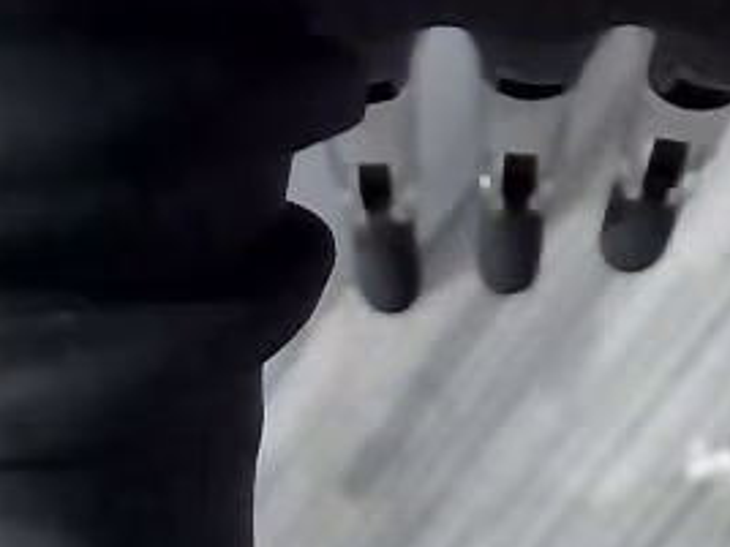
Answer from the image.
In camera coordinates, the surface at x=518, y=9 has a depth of 7.2 cm.
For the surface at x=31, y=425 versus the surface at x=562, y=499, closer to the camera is the surface at x=31, y=425.
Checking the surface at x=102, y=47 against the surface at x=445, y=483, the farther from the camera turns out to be the surface at x=445, y=483.
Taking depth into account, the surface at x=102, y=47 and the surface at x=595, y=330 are 49.2 cm apart.
